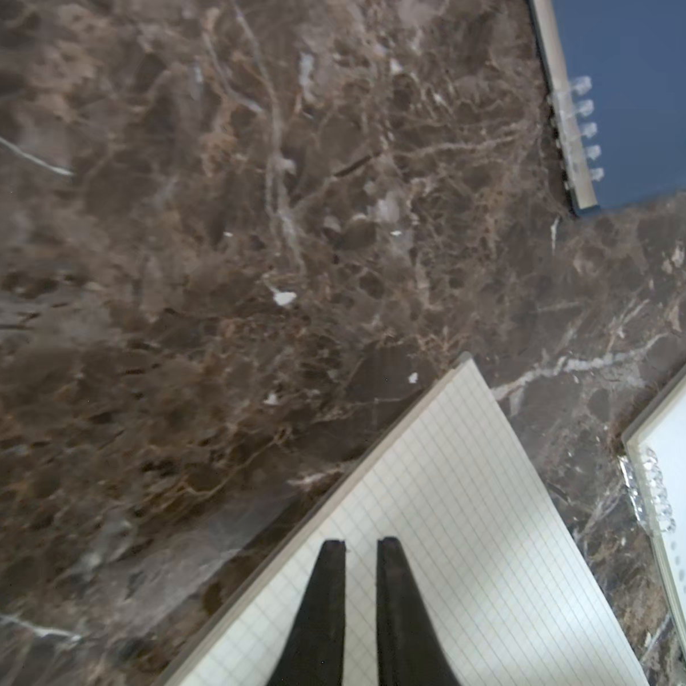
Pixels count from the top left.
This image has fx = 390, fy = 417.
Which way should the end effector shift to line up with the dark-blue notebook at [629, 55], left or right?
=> Right
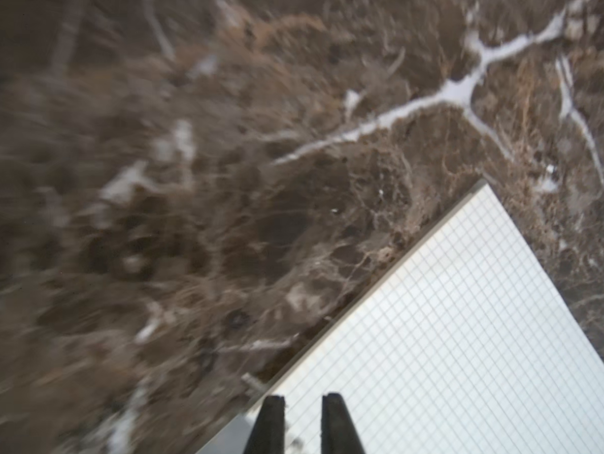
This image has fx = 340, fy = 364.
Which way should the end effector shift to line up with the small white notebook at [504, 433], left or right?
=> Right
